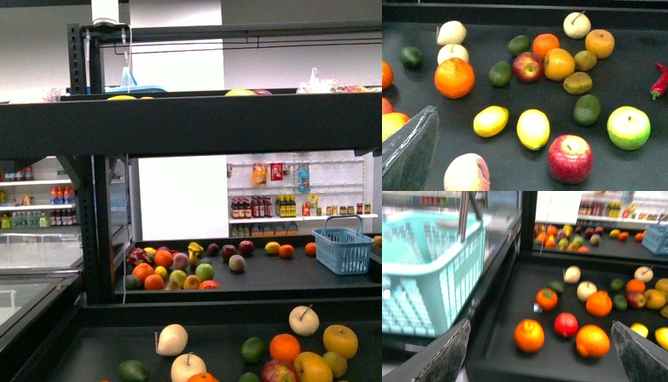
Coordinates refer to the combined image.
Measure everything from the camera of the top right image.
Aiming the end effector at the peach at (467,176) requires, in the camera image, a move down.
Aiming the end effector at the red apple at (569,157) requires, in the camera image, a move down.
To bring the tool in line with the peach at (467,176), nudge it left.
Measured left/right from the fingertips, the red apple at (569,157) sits 2.1 in to the right.
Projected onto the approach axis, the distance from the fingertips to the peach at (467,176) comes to 9.5 in.
